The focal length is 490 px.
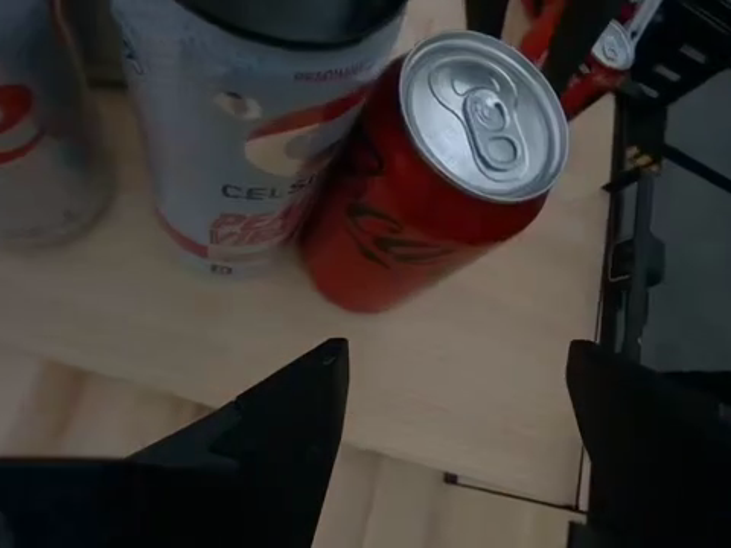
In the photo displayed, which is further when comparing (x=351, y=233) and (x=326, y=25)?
(x=351, y=233)

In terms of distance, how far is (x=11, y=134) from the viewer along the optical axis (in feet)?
0.436

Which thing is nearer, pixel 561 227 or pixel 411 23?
pixel 561 227

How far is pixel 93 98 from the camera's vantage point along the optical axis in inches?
8.93

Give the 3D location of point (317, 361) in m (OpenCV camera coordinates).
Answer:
(-0.009, 0.016, 0.092)

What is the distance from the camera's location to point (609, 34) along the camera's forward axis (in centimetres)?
39.8

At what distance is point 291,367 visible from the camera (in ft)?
0.297

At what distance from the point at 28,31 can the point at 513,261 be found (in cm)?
23.0

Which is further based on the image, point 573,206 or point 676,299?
point 676,299

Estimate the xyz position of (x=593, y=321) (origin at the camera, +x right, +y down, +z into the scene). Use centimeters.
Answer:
(13.6, 2.9, 28.2)

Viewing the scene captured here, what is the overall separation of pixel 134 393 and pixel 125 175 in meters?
0.166

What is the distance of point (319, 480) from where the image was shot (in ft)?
0.283

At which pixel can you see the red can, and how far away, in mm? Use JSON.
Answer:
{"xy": [445, 168], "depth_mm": 122}

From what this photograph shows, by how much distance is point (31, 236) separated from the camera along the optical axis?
0.179 m

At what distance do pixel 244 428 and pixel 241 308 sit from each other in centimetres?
15.9

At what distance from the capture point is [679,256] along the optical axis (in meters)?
1.728

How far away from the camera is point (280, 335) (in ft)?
0.733

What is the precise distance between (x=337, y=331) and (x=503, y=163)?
0.420 ft
